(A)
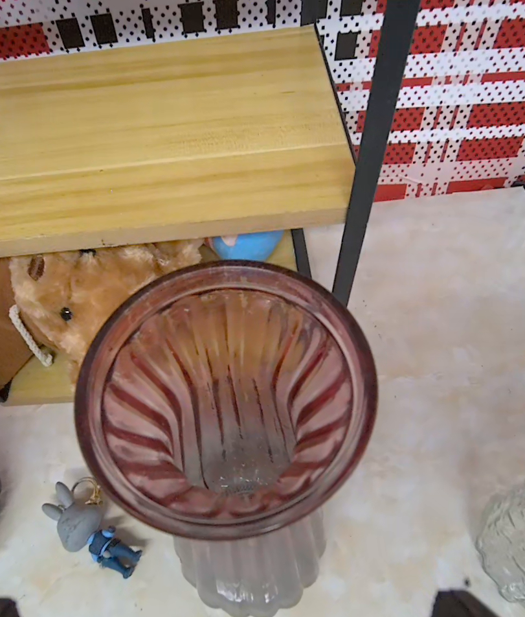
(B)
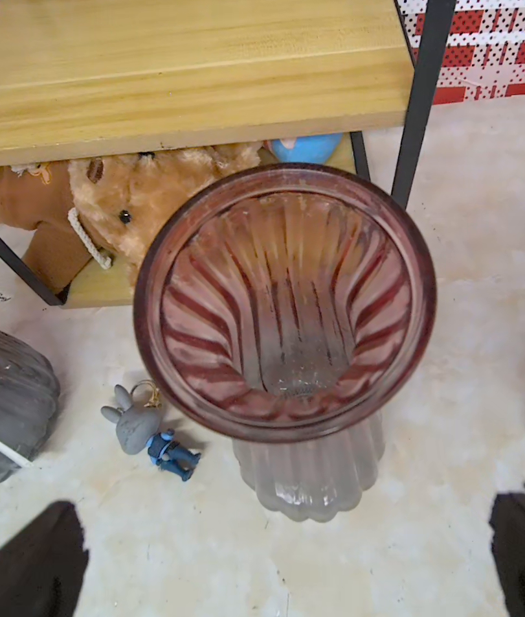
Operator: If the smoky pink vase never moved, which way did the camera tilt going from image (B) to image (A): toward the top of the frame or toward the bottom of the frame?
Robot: Toward the top of the frame
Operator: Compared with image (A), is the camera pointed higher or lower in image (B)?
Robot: Lower
